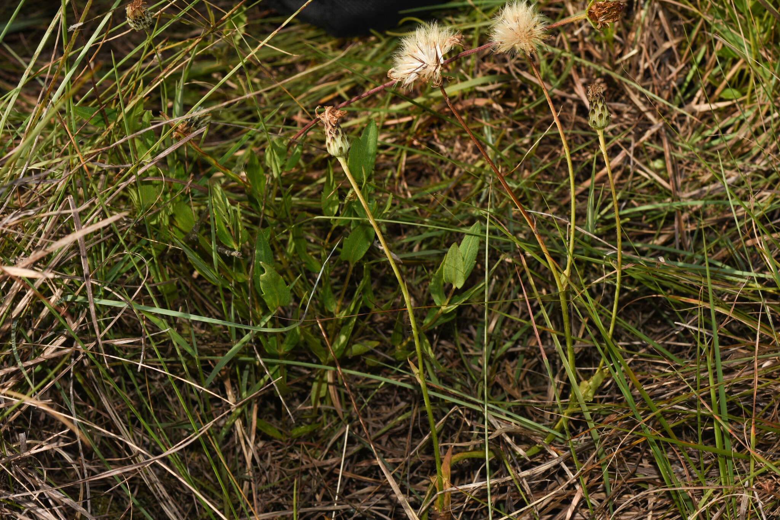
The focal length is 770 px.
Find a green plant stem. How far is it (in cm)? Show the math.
Pixel: (411, 320)
Edge pixels: (343, 157), (441, 505)
Size in the image = sqrt((441 - 343)^2 + (505 - 157)^2) = 362 px
True size: about 13.3 cm
Depth = focal length * true size / size in the image = 770 * 13.3 / 362 = 28.3 cm
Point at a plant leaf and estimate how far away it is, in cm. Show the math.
Pixel: (470, 248)
Edge pixels: (464, 280), (475, 223)
Size in the image = sqrt((475 - 464)^2 + (280 - 223)^2) = 58 px
True size: about 2.5 cm
Depth = focal length * true size / size in the image = 770 * 2.5 / 58 = 33.2 cm
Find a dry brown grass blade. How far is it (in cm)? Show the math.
Pixel: (69, 239)
Edge pixels: (15, 266), (125, 211)
Size in the image = sqrt((125 - 15)^2 + (266 - 211)^2) = 123 px
True size: about 3.8 cm
Depth = focal length * true size / size in the image = 770 * 3.8 / 123 = 23.8 cm
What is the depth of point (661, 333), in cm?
38.2
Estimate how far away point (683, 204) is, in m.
0.40
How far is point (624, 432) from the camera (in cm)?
33.1
